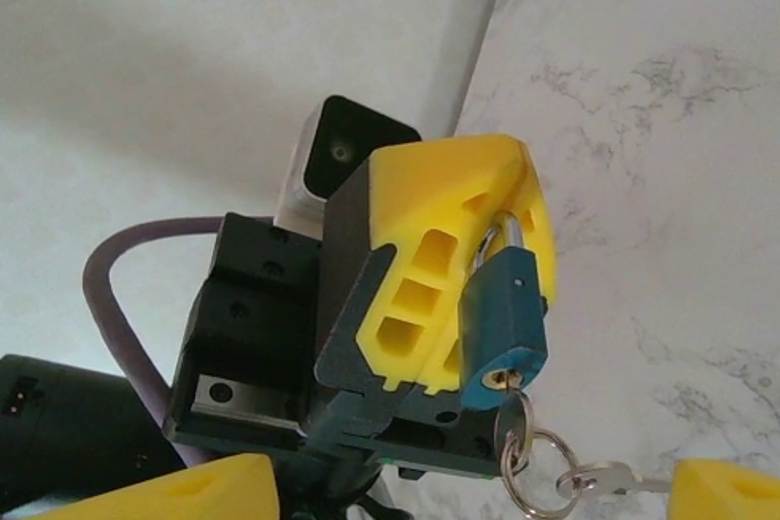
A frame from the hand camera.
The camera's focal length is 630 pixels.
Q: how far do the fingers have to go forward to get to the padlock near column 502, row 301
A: Approx. 0.037 m.
